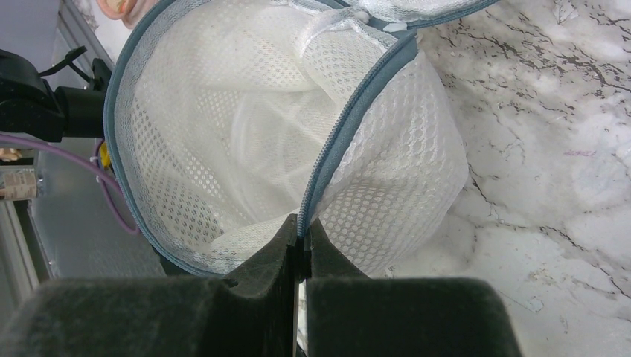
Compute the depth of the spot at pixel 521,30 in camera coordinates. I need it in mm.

It's about 156 millimeters away.

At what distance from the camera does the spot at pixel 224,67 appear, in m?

Depth: 0.198 meters.

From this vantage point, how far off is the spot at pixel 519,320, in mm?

166 millimeters, roughly.

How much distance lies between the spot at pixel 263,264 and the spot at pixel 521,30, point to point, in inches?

Roughly 6.5 inches.

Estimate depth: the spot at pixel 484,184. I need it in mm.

Depth: 171 millimeters.

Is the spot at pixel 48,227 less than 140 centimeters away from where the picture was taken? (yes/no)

Yes.

